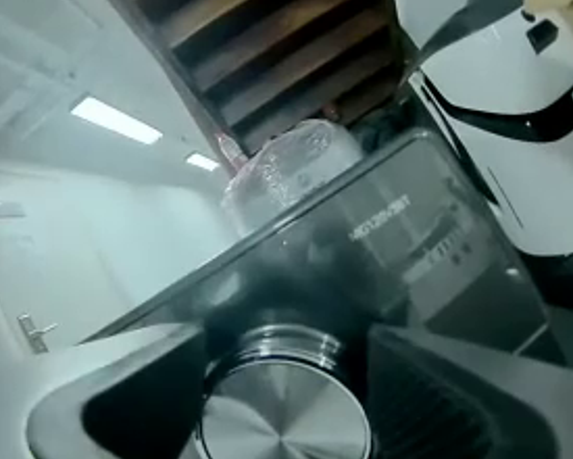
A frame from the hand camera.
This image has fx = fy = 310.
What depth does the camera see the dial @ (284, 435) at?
Looking through the camera, the dial @ (284, 435) is about 9.2 centimetres away.

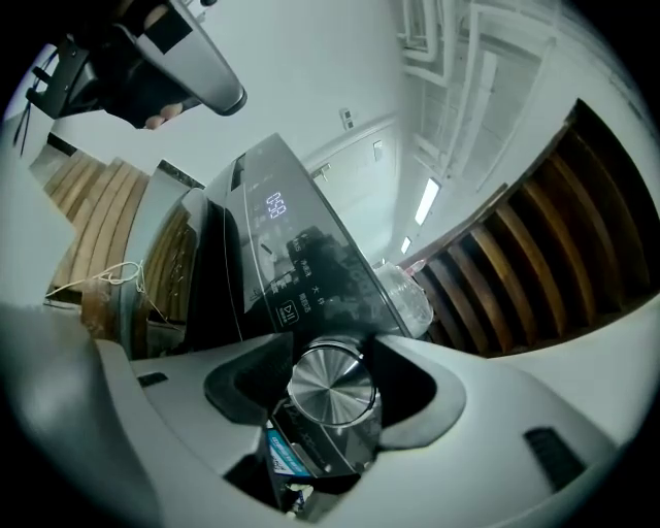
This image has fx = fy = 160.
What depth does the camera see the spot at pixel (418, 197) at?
Looking through the camera, the spot at pixel (418, 197) is about 263.5 centimetres away.

